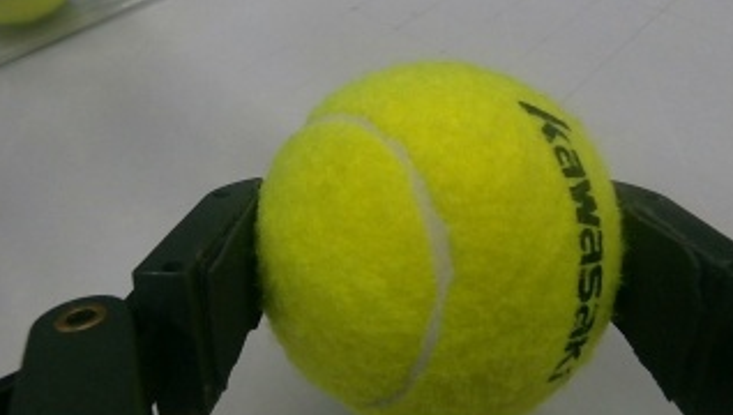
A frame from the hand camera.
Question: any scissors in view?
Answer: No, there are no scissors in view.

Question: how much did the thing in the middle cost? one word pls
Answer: Unknown

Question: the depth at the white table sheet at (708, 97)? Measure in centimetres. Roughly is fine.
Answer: approx. 20 cm

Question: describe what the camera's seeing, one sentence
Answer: A yellow tennis ball with Kawasaki printed on it is held between two black gripper fingers above a pale surface.

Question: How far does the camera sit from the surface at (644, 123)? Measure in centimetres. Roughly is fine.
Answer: approx. 19 cm

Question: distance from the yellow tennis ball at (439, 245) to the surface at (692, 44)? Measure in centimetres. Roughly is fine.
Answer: approx. 24 cm

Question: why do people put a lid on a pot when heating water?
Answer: The lid traps heat and steam, so the water boils sooner.

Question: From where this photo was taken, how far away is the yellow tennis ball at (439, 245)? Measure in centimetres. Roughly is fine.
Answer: approx. 6 cm

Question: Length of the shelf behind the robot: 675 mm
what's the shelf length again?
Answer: 675 mm

